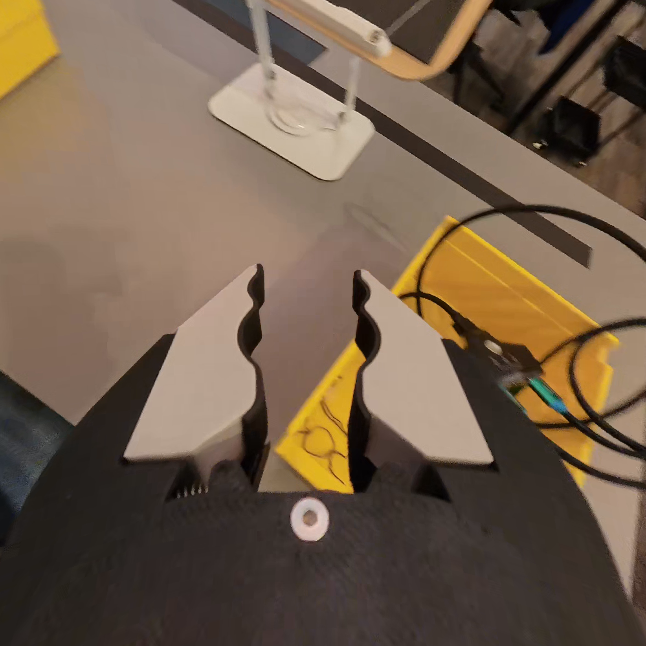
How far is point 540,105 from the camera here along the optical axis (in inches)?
75.81

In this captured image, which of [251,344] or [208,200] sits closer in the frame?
[251,344]

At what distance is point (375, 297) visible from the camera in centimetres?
11.2

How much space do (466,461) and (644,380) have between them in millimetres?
578

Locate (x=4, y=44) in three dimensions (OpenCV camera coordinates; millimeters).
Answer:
(-388, -339, 342)

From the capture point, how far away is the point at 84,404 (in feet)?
0.975

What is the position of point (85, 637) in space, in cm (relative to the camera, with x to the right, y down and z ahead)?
(-2.9, 3.8, 4.0)

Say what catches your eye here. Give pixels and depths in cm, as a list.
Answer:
- small black switch (503, 353): 32.8 cm
- yellow bin (474, 283): 38.4 cm
- green-ended HDMI plug (543, 394): 31.1 cm
- white stand (290, 129): 46.1 cm

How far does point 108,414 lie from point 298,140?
1.628 ft

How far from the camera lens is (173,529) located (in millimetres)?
49

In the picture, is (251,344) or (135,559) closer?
(135,559)

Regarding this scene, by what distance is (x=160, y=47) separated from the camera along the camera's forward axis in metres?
0.462

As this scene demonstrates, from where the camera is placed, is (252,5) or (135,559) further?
(252,5)

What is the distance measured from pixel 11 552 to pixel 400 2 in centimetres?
45.3

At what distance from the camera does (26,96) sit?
0.381 m

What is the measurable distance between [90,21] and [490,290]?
0.713 metres

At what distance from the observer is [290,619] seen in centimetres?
4.3

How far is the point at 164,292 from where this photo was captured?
348mm
